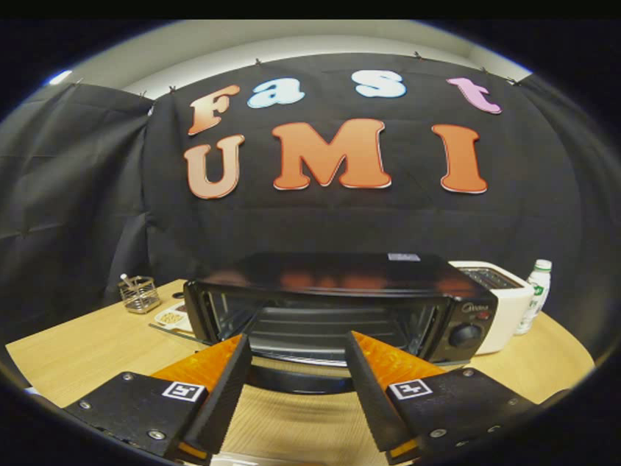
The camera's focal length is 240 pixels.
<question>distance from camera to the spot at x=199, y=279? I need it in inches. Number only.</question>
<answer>11.4</answer>
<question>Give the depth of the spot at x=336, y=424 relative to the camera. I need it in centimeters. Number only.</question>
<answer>20.7</answer>
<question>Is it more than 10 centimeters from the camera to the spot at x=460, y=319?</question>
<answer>Yes</answer>
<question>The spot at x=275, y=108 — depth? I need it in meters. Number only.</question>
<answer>0.801</answer>
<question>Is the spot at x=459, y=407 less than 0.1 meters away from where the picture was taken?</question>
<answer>Yes</answer>
